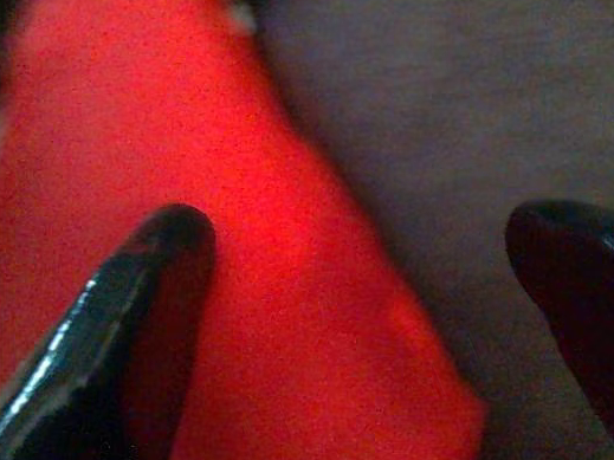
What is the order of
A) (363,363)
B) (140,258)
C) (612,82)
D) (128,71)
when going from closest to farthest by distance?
1. (140,258)
2. (363,363)
3. (612,82)
4. (128,71)

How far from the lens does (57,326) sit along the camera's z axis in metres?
0.062

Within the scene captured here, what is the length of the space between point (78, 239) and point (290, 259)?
54 mm

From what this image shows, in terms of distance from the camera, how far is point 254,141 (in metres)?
0.133

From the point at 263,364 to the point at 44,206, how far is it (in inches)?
3.11

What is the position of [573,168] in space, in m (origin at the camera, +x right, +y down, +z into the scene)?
(0.070, -0.016, 0.122)

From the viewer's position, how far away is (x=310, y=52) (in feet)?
0.676

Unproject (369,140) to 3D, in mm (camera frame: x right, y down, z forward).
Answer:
(23, -32, 170)

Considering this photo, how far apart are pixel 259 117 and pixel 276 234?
0.047 meters

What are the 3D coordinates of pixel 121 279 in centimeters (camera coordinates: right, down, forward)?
(-2.6, 0.7, 6.8)

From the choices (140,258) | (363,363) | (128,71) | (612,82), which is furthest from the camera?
(128,71)

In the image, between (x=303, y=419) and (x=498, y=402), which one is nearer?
(x=303, y=419)

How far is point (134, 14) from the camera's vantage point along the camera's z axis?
0.173 metres

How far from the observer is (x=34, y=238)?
0.129 m

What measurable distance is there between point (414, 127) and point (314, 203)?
55 millimetres

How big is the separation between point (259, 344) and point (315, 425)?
1.9 cm

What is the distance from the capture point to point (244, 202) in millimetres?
116

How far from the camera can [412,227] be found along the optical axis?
148 mm

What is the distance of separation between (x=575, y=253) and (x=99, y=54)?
0.507ft

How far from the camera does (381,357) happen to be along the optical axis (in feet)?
0.345

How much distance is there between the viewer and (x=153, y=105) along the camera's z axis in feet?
0.455

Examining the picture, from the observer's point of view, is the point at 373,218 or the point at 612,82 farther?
the point at 373,218

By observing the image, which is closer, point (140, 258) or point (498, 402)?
point (140, 258)
